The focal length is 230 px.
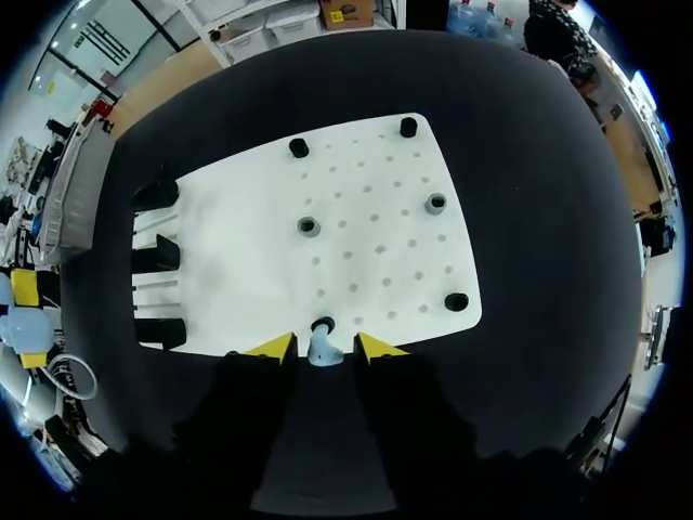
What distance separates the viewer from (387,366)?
8.3cm

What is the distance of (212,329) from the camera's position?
146 mm

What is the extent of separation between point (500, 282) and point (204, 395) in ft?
0.821

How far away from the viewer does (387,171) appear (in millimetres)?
143

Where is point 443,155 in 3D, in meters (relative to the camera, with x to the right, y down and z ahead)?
(0.082, -0.073, 0.146)

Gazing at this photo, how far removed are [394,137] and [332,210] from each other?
0.237 feet

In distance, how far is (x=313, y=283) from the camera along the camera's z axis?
0.140m

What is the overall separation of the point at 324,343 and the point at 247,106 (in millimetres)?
223

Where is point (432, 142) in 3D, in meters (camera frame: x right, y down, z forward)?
(0.072, -0.080, 0.141)

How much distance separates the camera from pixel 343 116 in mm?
164

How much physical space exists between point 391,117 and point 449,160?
5.5 cm

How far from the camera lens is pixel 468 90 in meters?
0.152

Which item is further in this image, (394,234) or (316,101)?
(316,101)

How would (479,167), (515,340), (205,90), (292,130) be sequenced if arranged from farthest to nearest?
(205,90), (292,130), (479,167), (515,340)

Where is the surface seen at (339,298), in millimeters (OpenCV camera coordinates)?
(4, 27, 136)

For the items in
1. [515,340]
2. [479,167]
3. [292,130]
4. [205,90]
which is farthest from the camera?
[205,90]

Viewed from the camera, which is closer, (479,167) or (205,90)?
(479,167)

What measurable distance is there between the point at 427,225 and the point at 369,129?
0.270 feet

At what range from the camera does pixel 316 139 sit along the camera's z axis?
15.6cm

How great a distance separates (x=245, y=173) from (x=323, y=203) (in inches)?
2.73

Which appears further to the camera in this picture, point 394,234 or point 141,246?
point 141,246

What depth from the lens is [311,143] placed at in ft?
0.512

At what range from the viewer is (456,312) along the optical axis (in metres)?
0.123
